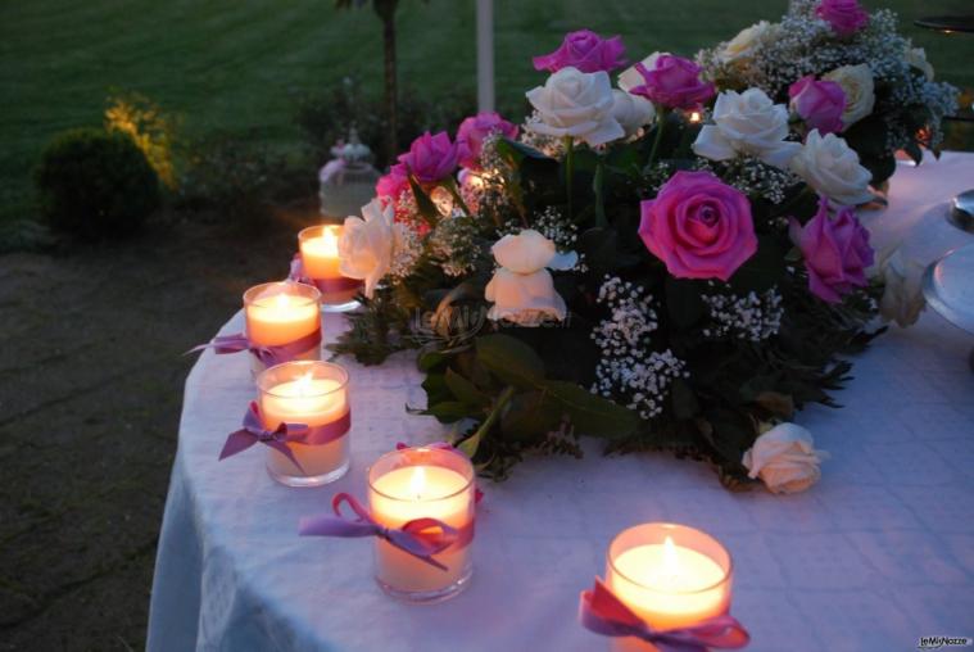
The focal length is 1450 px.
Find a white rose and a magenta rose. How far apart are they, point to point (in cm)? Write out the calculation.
White rose: pixel (747, 130), depth ≈ 117.2 cm
Magenta rose: pixel (698, 226), depth ≈ 106.1 cm
Difference in the image plane ≈ 10.2 cm
Depth difference = 117.2 − 106.1 = 11.1 cm
Total distance = √(difference in the image plane² + depth difference²) = √(10.2² + 11.1²) = 15.1 cm
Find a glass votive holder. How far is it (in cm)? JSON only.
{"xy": [424, 499], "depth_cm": 98.0}
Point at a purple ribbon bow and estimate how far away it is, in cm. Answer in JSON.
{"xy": [398, 537], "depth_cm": 96.4}
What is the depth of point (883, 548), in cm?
105.6
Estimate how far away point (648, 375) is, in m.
1.136
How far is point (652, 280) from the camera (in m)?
1.168
